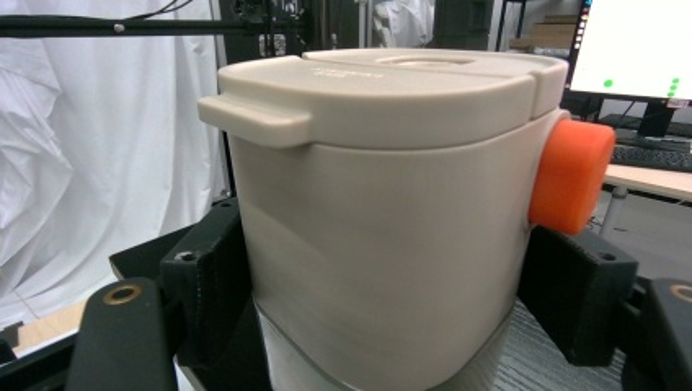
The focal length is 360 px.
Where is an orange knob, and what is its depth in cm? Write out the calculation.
Position in the image: (570, 175)
Edge pixels: (553, 228), (587, 123)
Apparent span = √((587 − 553)² + (228 − 123)²) = 110 px
True span ≈ 2.0 cm
Distance from the camera = focal length × true span / apparent span = 360 × 2.0 / 110 = 6.5 cm
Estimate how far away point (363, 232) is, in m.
0.057
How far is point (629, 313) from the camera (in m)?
0.070
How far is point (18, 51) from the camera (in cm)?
120.7
